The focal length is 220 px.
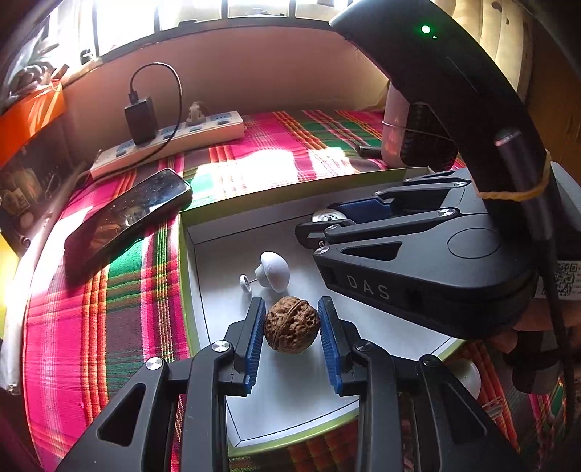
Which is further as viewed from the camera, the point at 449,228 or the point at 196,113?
the point at 196,113

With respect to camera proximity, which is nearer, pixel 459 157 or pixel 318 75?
pixel 459 157

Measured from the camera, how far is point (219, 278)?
0.482 feet

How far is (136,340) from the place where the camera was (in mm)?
114

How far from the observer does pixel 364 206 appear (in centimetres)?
14.6

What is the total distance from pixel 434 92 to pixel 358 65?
1.761 ft

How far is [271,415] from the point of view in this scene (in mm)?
93

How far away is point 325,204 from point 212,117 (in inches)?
10.15

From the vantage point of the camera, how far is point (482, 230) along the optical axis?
0.168 feet

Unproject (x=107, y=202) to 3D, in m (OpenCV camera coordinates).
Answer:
(-0.230, -0.055, 0.207)

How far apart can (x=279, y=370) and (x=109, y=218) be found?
0.211 meters

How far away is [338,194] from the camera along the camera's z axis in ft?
0.590

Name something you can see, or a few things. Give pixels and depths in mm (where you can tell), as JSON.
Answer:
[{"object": "short metal stem", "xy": [254, 280]}, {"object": "brown wrinkled walnut", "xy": [291, 324], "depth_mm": 105}]

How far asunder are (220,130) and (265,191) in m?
0.192

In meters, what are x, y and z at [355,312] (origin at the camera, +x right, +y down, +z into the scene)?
(0.041, 0.042, 0.134)

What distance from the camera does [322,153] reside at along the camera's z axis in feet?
0.885

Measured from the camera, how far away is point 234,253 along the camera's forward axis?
16.0 centimetres

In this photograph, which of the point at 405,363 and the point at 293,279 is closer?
the point at 405,363
